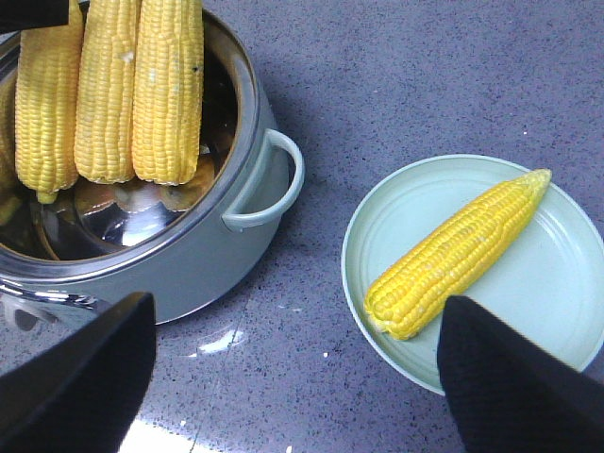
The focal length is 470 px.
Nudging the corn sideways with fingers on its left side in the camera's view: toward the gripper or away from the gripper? Away from the gripper.
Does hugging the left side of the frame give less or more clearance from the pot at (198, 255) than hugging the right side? Less.
